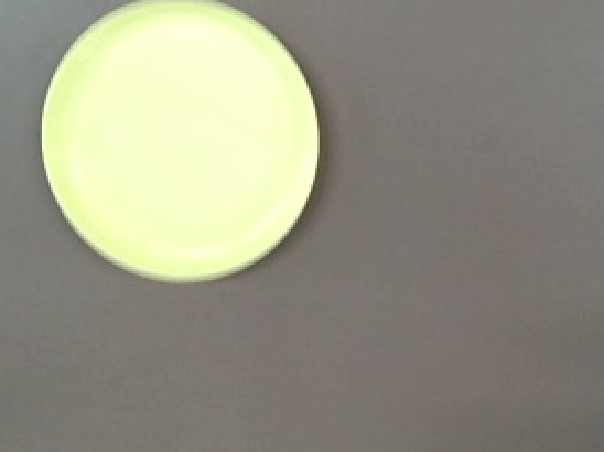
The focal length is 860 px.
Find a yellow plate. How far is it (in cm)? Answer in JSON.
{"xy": [179, 104], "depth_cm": 57.6}
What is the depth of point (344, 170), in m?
0.58
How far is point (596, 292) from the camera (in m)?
0.58
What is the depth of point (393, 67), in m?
0.57
